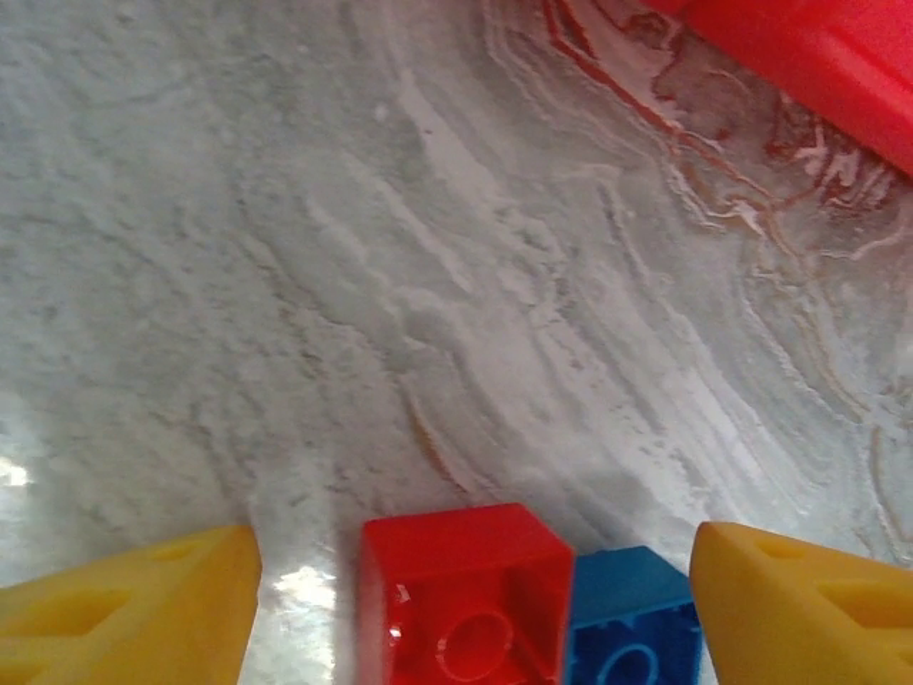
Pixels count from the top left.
Need the vertical delta between the gripper's pointing axis and the loose red brick at (457, 600) in end-effector coordinates. I need it in metres.
Around 0.003m down, I think.
What's the left/right, up/down, in/out move that gets the jaws onto the loose blue brick at (628, 628), in metres?
Shift 0.030m to the right, 0.022m down and 0.003m forward.
how far left or right do the fingers have to go to be in line with the loose red brick at (457, 600)
I need it in metres.
Best guess: 0.002m to the left.
